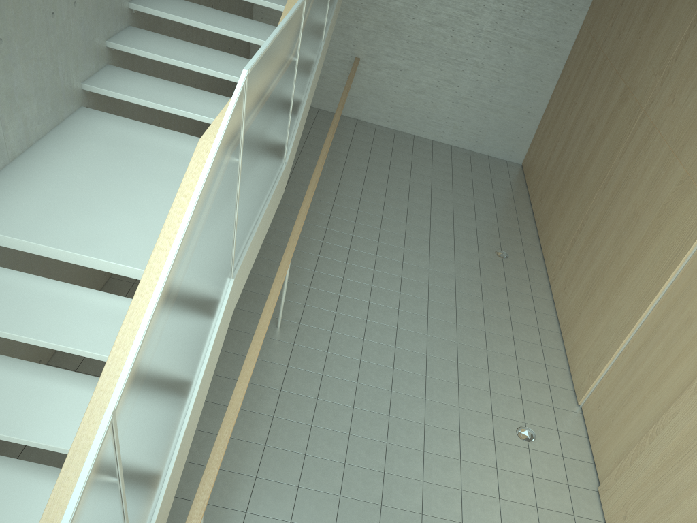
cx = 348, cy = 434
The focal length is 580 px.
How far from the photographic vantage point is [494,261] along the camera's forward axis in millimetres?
7312

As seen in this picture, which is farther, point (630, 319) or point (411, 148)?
point (411, 148)

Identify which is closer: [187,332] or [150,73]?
[187,332]

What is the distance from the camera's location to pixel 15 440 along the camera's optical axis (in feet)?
8.62

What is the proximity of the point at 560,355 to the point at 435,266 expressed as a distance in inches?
72.3

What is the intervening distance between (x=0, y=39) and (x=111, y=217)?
1.08 m

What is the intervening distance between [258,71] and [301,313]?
3.16 m

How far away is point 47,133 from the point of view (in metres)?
3.87

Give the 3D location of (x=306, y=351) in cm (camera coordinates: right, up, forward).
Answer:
(-39, 77, 539)

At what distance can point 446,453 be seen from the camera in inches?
193

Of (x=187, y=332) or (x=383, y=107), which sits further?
(x=383, y=107)

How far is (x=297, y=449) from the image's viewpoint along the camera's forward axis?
459 centimetres

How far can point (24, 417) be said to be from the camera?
8.85 feet

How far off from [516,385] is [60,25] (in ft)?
15.0

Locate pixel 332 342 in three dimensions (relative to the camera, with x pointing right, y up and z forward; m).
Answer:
(-0.15, 0.88, 5.56)

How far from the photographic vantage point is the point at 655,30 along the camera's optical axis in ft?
19.4

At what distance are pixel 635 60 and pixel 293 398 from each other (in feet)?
17.4

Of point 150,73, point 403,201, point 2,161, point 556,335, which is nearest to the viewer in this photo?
point 2,161

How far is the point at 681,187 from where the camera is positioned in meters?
4.78

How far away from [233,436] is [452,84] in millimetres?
7498

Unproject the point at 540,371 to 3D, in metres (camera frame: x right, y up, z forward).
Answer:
(1.99, 0.65, 5.98)

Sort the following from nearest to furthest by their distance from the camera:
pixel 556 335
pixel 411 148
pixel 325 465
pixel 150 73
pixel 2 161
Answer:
pixel 2 161 → pixel 325 465 → pixel 150 73 → pixel 556 335 → pixel 411 148

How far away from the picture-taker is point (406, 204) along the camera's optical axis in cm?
784
